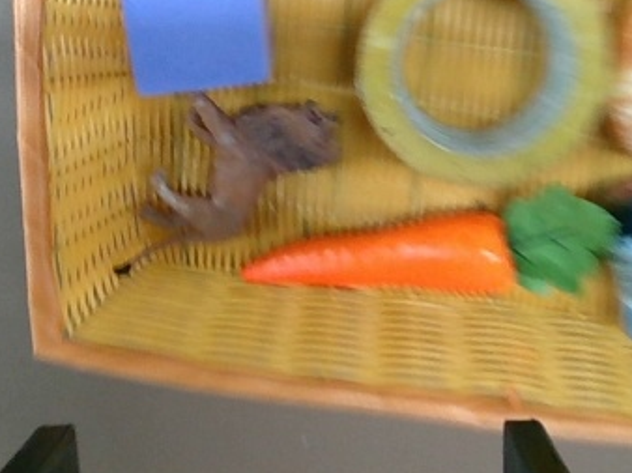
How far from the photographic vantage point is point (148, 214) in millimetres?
387

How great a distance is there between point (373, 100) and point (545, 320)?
0.516 feet

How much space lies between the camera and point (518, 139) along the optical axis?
1.103 ft

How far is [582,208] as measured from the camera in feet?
1.120

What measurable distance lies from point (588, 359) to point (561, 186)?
0.299ft

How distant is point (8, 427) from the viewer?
45.3 centimetres

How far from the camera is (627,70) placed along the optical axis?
325 millimetres

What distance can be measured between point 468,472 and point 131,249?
0.232 m

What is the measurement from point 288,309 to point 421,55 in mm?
150

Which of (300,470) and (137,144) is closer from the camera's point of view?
(137,144)

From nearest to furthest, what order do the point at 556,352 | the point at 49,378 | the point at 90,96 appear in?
1. the point at 90,96
2. the point at 556,352
3. the point at 49,378

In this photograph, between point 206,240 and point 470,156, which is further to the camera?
point 206,240

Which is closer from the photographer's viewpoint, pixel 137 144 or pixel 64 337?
pixel 64 337

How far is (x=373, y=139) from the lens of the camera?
0.378 meters

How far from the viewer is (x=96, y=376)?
43.7 centimetres

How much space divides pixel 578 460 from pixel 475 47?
0.805 ft

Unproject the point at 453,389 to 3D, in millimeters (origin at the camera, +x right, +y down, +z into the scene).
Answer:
(68, 75, 363)

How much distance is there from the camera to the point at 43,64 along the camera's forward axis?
1.047 ft

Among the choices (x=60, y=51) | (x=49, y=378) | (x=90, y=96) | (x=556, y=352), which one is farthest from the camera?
(x=49, y=378)

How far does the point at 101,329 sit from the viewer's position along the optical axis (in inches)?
14.63

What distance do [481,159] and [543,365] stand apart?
0.117 meters

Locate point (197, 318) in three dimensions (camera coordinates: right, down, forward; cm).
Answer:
(-6.1, 4.2, 38.2)

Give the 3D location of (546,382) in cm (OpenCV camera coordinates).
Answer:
(11.6, 7.3, 36.8)
